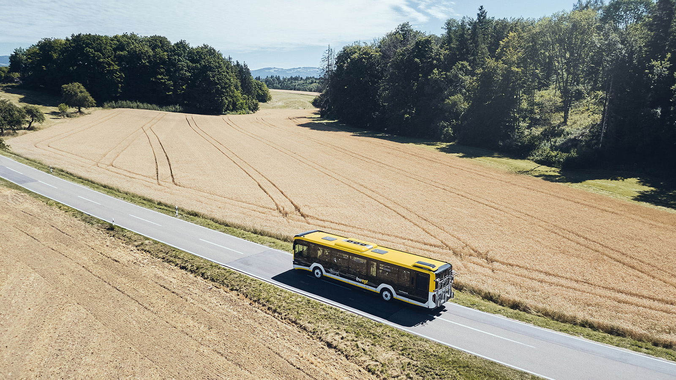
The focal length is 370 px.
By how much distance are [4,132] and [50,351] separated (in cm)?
6810

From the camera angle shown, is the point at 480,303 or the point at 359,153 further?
the point at 359,153

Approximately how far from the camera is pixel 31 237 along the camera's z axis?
85.9 ft

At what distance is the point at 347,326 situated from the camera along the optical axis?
17188 mm

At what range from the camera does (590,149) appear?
157ft

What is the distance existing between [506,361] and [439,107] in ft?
205

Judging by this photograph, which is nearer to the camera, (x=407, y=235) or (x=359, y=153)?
(x=407, y=235)

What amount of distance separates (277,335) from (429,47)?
71713 mm

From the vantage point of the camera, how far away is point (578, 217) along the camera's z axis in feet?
109

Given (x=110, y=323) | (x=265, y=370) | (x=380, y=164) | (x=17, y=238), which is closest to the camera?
(x=265, y=370)

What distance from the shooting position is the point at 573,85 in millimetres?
59188

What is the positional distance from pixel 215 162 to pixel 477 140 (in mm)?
43849

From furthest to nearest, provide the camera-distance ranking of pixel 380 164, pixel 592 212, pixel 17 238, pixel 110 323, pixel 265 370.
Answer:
pixel 380 164, pixel 592 212, pixel 17 238, pixel 110 323, pixel 265 370

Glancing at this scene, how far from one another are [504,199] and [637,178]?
18.7 m

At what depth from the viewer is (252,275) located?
22.1 m

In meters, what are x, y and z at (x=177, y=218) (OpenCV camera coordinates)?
(-13.91, 2.47, 31.95)

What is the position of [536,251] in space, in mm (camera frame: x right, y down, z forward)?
(14302, 4432, 26625)

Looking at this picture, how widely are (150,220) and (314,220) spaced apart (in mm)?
13877

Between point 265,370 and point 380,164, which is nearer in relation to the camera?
point 265,370

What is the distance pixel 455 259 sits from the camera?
25.2m

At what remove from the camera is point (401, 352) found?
15523mm

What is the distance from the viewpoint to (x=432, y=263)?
60.7 feet

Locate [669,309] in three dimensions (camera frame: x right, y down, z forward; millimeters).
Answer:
(17775, 6409, 19828)
